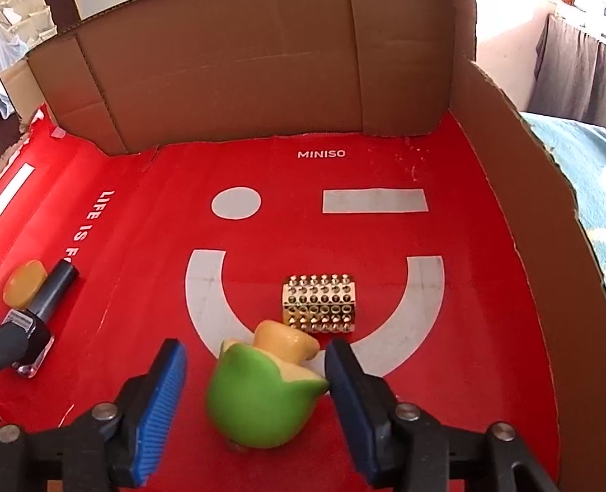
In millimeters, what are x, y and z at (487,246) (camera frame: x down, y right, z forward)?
(-1, 95, 158)

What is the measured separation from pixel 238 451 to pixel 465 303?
0.12 m

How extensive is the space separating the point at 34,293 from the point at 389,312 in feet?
0.67

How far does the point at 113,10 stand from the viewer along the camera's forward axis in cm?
18.1

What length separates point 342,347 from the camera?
106 millimetres

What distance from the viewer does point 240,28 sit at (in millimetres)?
199

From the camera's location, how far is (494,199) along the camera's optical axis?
163 mm

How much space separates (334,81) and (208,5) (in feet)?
0.34

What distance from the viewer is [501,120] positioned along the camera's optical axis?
0.14 meters

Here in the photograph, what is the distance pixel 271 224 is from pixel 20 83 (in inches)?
10.43

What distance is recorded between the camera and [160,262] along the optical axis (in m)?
0.19

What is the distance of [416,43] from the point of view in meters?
0.19

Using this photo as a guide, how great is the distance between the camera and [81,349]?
5.92 inches

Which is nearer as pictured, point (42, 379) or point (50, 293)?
point (42, 379)

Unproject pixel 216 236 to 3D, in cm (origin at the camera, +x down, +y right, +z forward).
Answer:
(-0.6, -5.1, 19.9)

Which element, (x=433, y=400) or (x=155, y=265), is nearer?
(x=433, y=400)

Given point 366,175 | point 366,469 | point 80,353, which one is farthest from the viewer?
point 366,175

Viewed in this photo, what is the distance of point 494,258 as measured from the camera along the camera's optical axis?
150mm

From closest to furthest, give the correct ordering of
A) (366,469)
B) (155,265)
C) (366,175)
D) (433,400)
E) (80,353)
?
(366,469), (433,400), (80,353), (155,265), (366,175)

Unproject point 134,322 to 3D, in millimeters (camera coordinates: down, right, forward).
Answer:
(40, -88, 161)

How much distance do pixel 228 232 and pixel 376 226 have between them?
8.7cm

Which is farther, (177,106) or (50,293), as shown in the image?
(177,106)

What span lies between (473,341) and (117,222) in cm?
23.2
